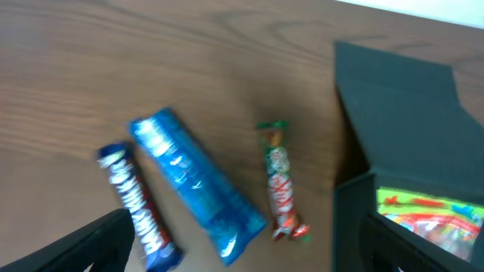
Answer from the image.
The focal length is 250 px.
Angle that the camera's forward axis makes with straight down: 24°
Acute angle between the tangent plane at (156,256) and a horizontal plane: 12°
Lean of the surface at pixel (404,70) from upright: 89°
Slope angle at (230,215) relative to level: 14°
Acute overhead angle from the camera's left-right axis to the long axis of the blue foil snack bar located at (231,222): 47°
